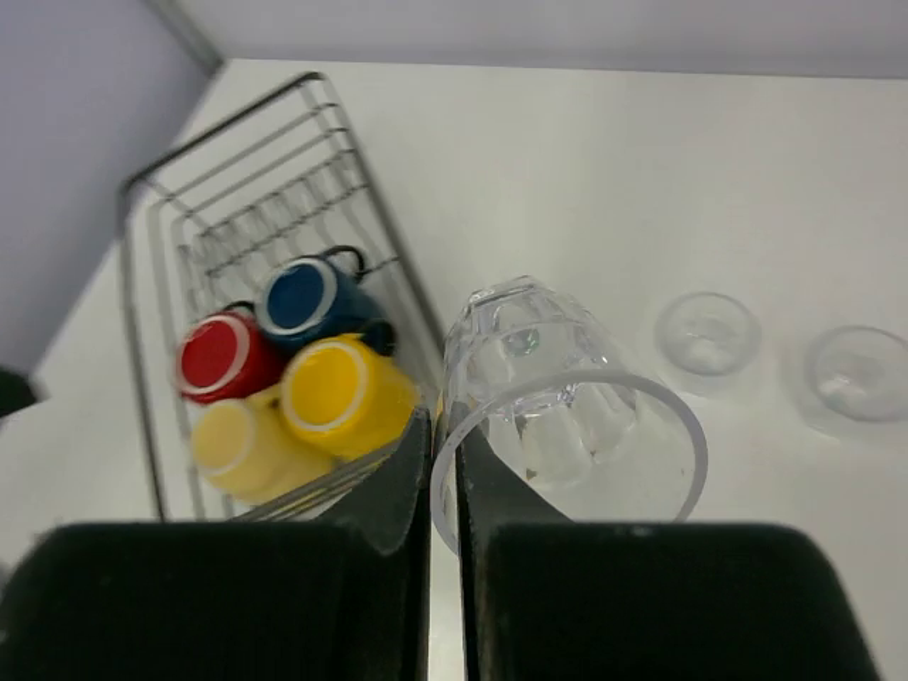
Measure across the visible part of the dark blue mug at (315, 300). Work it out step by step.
Physical size ~ 9.6 cm
Endpoints: (258, 300), (373, 300)
Apparent size = 373 - 258 = 115 px
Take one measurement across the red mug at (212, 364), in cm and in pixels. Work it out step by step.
Physical size ~ 7.9 cm
Endpoints: (177, 382), (265, 338)
Apparent size = sqrt((265 - 177)**2 + (382 - 338)**2) = 98 px
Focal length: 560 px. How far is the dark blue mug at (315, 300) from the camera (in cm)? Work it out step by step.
Depth = focal length * physical size / apparent size = 560 * 9.6 / 115 = 46.7 cm
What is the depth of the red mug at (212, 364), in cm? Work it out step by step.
Depth = focal length * physical size / apparent size = 560 * 7.9 / 98 = 45.1 cm
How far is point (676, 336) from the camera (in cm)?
45.6
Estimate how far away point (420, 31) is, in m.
0.66
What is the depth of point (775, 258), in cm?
45.7
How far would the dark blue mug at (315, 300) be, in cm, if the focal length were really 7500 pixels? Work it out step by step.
Depth = focal length * physical size / apparent size = 7500 * 9.6 / 115 = 626.1 cm
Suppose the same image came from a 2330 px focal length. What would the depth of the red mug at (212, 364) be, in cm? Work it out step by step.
Depth = focal length * physical size / apparent size = 2330 * 7.9 / 98 = 187.8 cm
